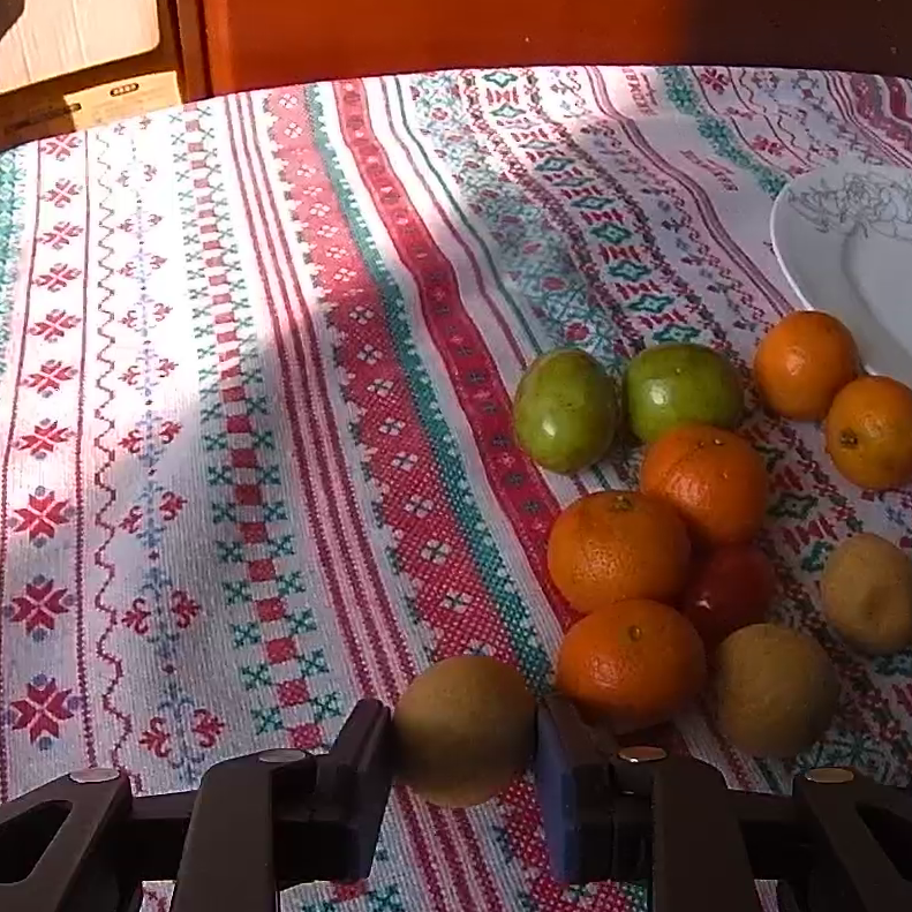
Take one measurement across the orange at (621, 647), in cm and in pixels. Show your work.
Physical size ≈ 2.5 cm
Edges: (602, 608), (658, 721)
Size in the image = √((658 − 602)² + (721 − 608)²) = 126 px
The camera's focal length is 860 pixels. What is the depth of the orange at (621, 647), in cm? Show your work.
Depth = focal length × physical size ÷ size in the image = 860 × 2.5 ÷ 126 = 17.1 cm
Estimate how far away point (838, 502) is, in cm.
22.6
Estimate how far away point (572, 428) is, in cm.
21.3
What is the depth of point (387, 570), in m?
0.205
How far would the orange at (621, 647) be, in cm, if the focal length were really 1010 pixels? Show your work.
Depth = focal length × physical size ÷ size in the image = 1010 × 2.5 ÷ 126 = 20.0 cm
